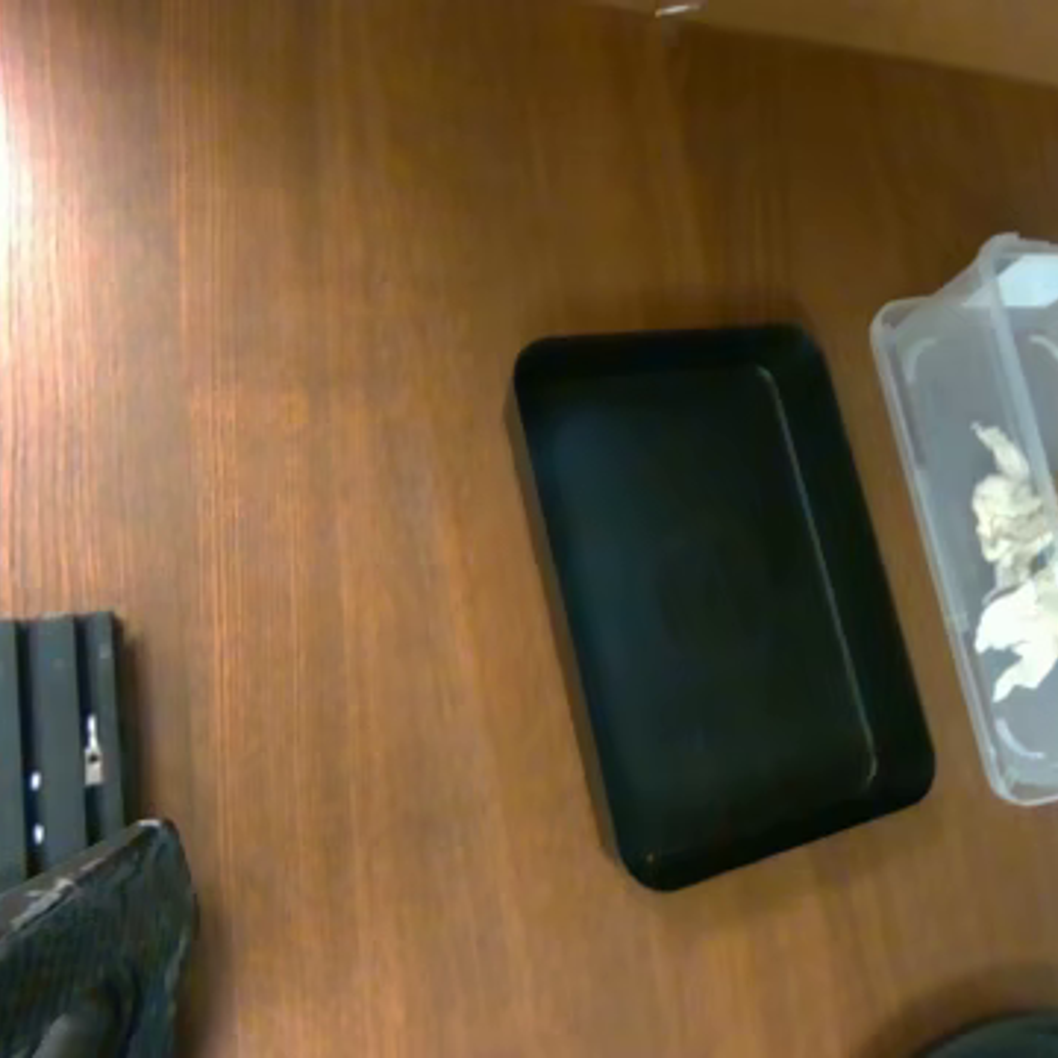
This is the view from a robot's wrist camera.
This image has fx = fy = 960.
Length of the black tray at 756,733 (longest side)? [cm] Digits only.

28.3

